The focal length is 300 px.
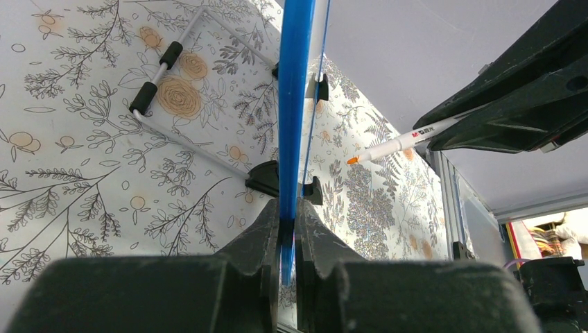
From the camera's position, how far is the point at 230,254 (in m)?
0.079

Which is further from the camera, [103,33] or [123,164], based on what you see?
[103,33]

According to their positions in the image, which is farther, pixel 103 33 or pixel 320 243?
pixel 103 33

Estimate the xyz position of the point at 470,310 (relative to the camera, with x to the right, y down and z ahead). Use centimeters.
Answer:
(1.8, 1.5, 3.1)

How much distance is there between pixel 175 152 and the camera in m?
0.225

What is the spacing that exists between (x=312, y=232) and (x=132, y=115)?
178mm

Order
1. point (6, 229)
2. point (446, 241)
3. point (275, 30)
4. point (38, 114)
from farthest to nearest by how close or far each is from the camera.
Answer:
point (446, 241), point (275, 30), point (38, 114), point (6, 229)

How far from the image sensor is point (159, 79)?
0.769 ft

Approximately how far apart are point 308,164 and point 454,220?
38.7 cm

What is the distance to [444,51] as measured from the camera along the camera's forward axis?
48.2cm

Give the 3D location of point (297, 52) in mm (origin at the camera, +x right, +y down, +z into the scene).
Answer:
(0, -25, 64)

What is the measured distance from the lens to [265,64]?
33.8cm

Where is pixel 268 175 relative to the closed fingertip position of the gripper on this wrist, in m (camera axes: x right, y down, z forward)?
(-0.022, -0.013, 0.120)

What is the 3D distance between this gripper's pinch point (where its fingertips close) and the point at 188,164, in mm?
116

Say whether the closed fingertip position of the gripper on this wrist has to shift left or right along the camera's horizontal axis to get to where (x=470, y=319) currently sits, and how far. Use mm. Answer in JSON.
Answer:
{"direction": "right", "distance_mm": 20}

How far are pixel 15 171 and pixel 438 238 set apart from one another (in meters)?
0.524

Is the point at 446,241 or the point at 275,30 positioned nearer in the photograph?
the point at 275,30

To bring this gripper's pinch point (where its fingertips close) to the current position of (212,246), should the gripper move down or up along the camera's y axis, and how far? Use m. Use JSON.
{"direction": "down", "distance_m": 0.038}

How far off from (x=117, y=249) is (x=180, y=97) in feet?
0.419

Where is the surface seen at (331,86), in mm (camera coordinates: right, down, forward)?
(51, -120, 429)

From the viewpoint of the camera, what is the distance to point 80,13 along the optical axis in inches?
8.36

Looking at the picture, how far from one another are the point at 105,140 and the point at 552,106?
287 millimetres

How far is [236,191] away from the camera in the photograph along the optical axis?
251 mm

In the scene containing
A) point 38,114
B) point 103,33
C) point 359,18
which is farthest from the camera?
point 359,18

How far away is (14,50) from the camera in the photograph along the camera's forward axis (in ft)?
0.582

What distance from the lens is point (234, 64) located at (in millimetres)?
303

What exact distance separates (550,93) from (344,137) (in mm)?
250
